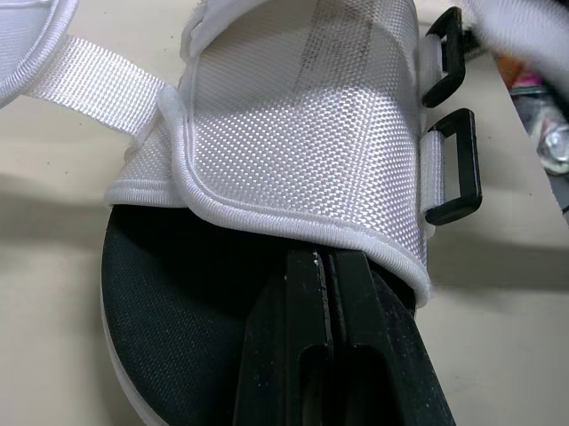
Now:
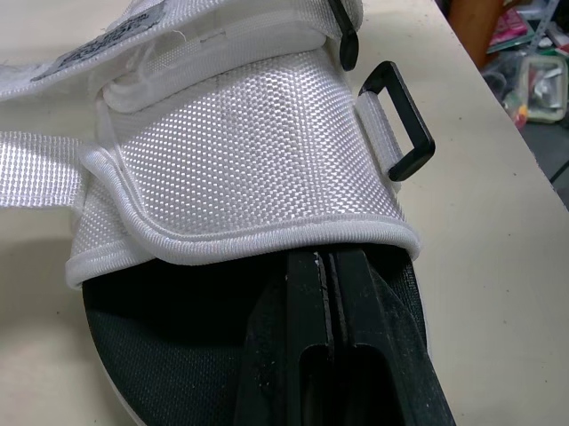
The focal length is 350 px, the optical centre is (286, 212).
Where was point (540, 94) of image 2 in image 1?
[550, 145]
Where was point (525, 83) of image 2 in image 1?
[538, 131]
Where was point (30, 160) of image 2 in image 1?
[116, 83]
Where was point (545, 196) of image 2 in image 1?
[551, 214]
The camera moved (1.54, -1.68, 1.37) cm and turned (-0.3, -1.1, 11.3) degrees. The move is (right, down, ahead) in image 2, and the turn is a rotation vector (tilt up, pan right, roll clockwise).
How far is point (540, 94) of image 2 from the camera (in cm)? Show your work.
Match in image 1: (550, 145)
Lens distortion: small
With the camera's turn undone = (550, 145) rotated by (0.3, 1.1, -11.3) degrees = (542, 90)
Disparity in y = 90 - 94 = -4 px, too small to triangulate
Depth ≈ 102.2 cm
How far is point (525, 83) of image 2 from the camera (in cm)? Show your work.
Match in image 1: (538, 131)
Lens distortion: small
With the camera's turn undone = (538, 131) rotated by (0.3, 1.1, -11.3) degrees = (527, 79)
Disparity in y = 79 - 83 = -4 px, too small to triangulate
Depth ≈ 101.2 cm
